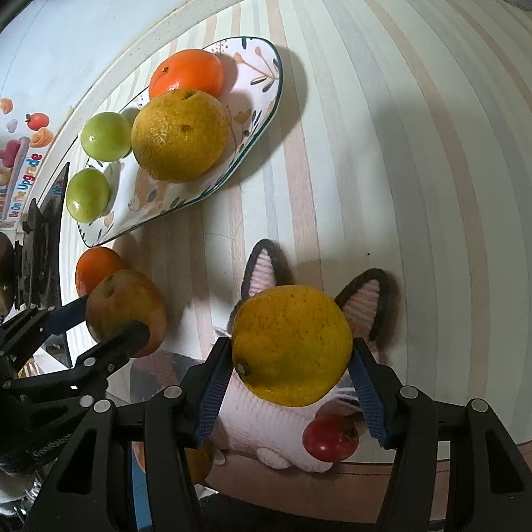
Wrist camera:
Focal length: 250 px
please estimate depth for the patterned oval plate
Roughly 13.6 cm

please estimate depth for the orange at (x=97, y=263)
Roughly 17.2 cm

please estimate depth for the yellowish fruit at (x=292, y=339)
Roughly 9.0 cm

